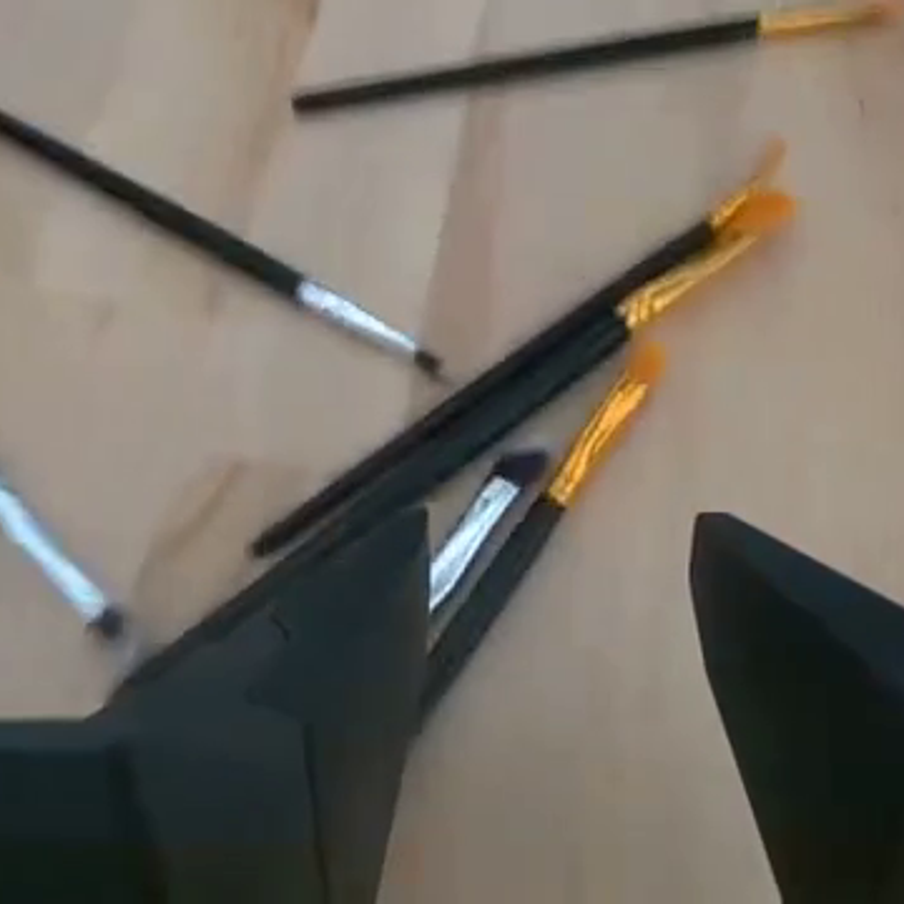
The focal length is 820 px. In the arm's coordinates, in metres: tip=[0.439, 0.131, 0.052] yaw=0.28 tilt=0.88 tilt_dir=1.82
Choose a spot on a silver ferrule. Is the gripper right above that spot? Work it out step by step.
Silver ferrule: at (21, 528)
Where the gripper would land: (541, 694)
Offset right in the picture: about -0.104 m
Offset up in the picture: about 0.030 m
Picture right, in the arm's axes = (cos(yaw), sin(yaw)) = (cos(0.28), sin(0.28)) = (0.961, 0.276)
Picture up, in the arm's axes = (-sin(yaw), cos(yaw)) = (-0.276, 0.961)
Move = offset right * picture right + offset up * picture up = -0.104 * (0.961, 0.276) + 0.030 * (-0.276, 0.961) = (-0.108, 0.000) m
Goal = tip + move = (0.439, 0.131) + (-0.108, 0.000) = (0.331, 0.131) m
Length of the move = sqrt((-0.108)^2 + 0.000^2) = 0.108 m
Lined up (within 0.02 m)? 0.108 >= 0.02, so no
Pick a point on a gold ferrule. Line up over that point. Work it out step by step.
Gold ferrule: at (624, 400)
Where the gripper would land: (541, 694)
Offset right in the picture: about 0.018 m
Offset up in the picture: about 0.060 m
Picture right, in the arm's axes = (cos(yaw), sin(yaw)) = (cos(0.28), sin(0.28)) = (0.961, 0.276)
Picture up, in the arm's axes = (-sin(yaw), cos(yaw)) = (-0.276, 0.961)
Move = offset right * picture right + offset up * picture up = 0.018 * (0.961, 0.276) + 0.060 * (-0.276, 0.961) = (0.001, 0.063) m
Goal = tip + move = (0.439, 0.131) + (0.001, 0.063) = (0.440, 0.194) m
Length of the move = sqrt(0.001^2 + 0.063^2) = 0.063 m
Lined up already (within 0.02 m)? 0.063 >= 0.02, so no
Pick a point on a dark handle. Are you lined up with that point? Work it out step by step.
Dark handle: at (500, 578)
Where the gripper would land: (541, 694)
Offset right in the picture: about -0.008 m
Offset up in the picture: about 0.021 m
Picture right, in the arm's axes = (cos(yaw), sin(yaw)) = (cos(0.28), sin(0.28)) = (0.961, 0.276)
Picture up, in the arm's axes = (-sin(yaw), cos(yaw)) = (-0.276, 0.961)
Move = offset right * picture right + offset up * picture up = -0.008 * (0.961, 0.276) + 0.021 * (-0.276, 0.961) = (-0.013, 0.018) m
Goal = tip + move = (0.439, 0.131) + (-0.013, 0.018) = (0.426, 0.149) m
Length of the move = sqrt((-0.013)^2 + 0.018^2) = 0.022 m
Lined up (within 0.02 m)? 0.022 >= 0.02, so no
